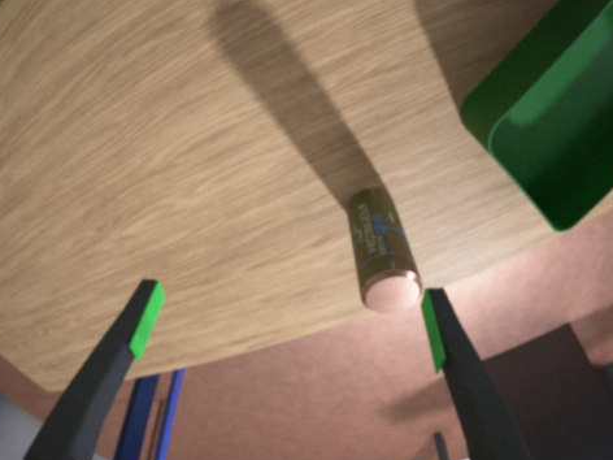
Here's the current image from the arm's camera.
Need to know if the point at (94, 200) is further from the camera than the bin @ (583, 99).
yes
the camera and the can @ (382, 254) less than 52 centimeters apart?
yes
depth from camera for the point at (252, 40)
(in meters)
The point at (252, 40) sits about 0.304 meters away.
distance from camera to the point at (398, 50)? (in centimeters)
Roughly 30.9 centimeters from the viewpoint.
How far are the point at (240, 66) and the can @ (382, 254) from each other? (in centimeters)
roughly 20.8 centimeters
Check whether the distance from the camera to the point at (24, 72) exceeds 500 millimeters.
no
